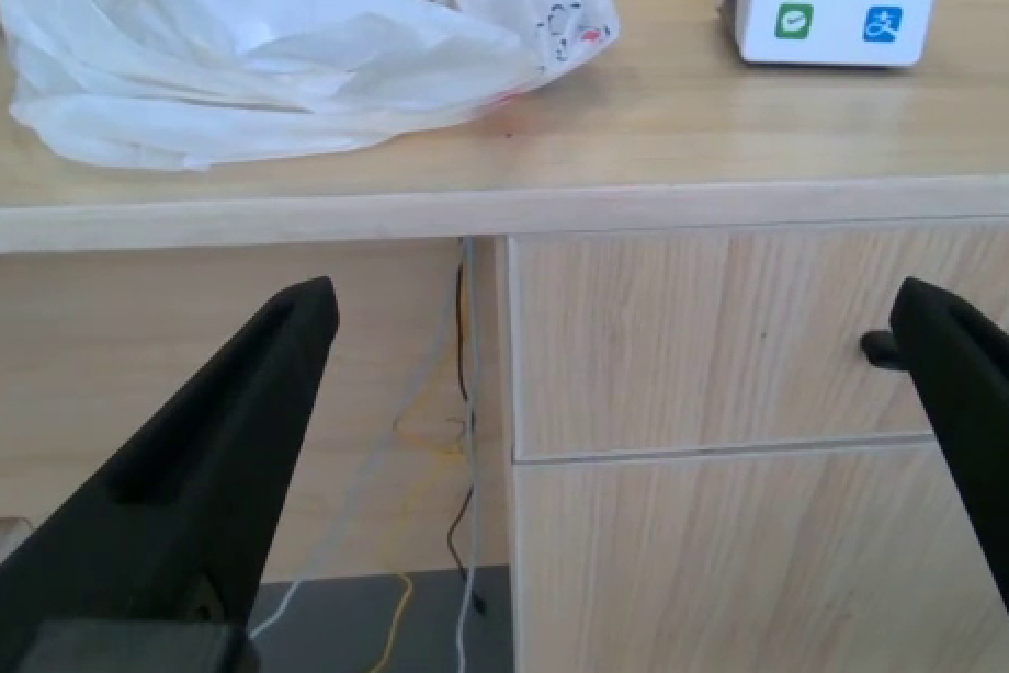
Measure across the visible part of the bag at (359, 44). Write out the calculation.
Actual span ≈ 27.8 cm
Edges: (9, 44), (608, 44)
Span in the image = 608 - 9 = 599 px
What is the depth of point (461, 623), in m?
1.119
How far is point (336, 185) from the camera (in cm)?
29.1
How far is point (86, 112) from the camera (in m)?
0.294
